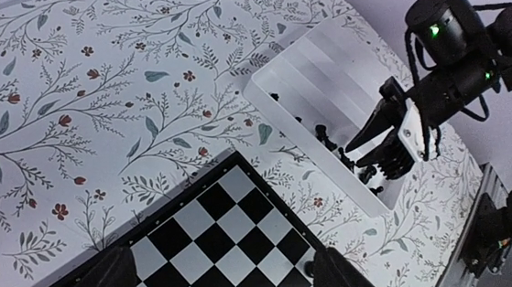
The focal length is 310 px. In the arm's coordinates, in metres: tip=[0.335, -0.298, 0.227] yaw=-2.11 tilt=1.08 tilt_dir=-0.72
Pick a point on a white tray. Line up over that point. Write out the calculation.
White tray: pixel (327, 78)
Going straight down, the gripper lands at: (153, 282)
Error right in the image: about 0.250 m
Error up in the image: about 0.310 m
Image right, in the arm's axes = (cos(yaw), sin(yaw)) = (cos(-2.11), sin(-2.11)) = (-0.513, -0.858)
Image up, in the arm's axes = (-sin(yaw), cos(yaw)) = (0.858, -0.513)
Move = error right * image right + error up * image up = 0.250 * (-0.513, -0.858) + 0.310 * (0.858, -0.513) = (0.138, -0.374) m
New position = tip + move = (0.335, -0.298) + (0.138, -0.374) = (0.473, -0.672) m
Distance to move = sqrt(0.138^2 + (-0.374)^2) = 0.399 m
Lined up before moving (within 0.02 m)? 0.399 >= 0.02, so no
